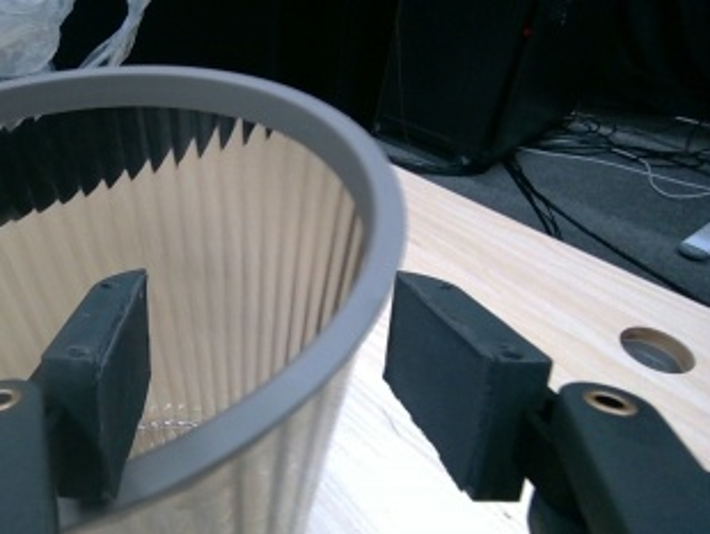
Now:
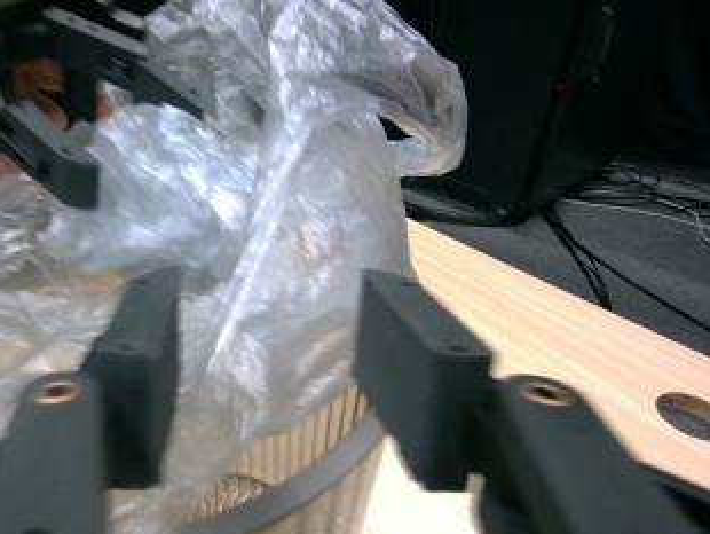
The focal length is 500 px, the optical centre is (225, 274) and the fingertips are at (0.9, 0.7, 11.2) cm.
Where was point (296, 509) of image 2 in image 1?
[229, 459]
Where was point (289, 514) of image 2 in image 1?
[219, 466]
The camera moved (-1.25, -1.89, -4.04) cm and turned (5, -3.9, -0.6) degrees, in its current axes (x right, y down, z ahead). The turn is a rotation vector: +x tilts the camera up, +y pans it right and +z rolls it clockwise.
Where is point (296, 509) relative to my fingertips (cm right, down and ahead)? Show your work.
In image 1: (229, 459)
Lens distortion: small
Corrected for the turn = (229, 459) rotated by (-5, 3.9, 0.6) degrees = (262, 511)
Shift in x = 262 - 296 = -34 px
Pixels from centre = 262 - 225 = 37 px
Depth = (focal length * move right - pixels from centre * move ahead) / shift = (500 * (-1.25) - 37 * (-4.04)) / (-34) = (-625 - (-149.48)) / (-34) = -475.52 / (-34) = 14.0 cm
Right of the camera = (x - centre x) * depth / focal length = (296 - 225) * 14.0 / 500 = 2.0 cm
Down from the camera = (y - centre y) * depth / focal length = (509 - 274) * 14.0 / 500 = 6.6 cm
From the fingertips = (right, down, depth) - fingertips = (2.0, 6.6, 14.0) - (0.9, 0.7, 11.2) = (1.1, 5.9, 2.8) cm
Between the fingers? no
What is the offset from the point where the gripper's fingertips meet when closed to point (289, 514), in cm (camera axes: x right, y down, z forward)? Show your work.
In image 1: (219, 466)
Lens distortion: small
Corrected for the turn = (219, 466) rotated by (-5, 3.9, 0.6) degrees = (251, 518)
Shift in x = 251 - 289 = -38 px
Pixels from centre = 251 - 225 = 26 px
Depth = (focal length * move right - pixels from centre * move ahead) / shift = (500 * (-1.25) - 26 * (-4.04)) / (-38) = (-625 - (-105.04)) / (-38) = -519.96 / (-38) = 13.7 cm
Right of the camera = (x - centre x) * depth / focal length = (289 - 225) * 13.7 / 500 = 1.8 cm
Down from the camera = (y - centre y) * depth / focal length = (514 - 274) * 13.7 / 500 = 6.6 cm
From the fingertips = (right, down, depth) - fingertips = (1.8, 6.6, 13.7) - (0.9, 0.7, 11.2) = (0.9, 5.9, 2.5) cm
Between the fingers? no
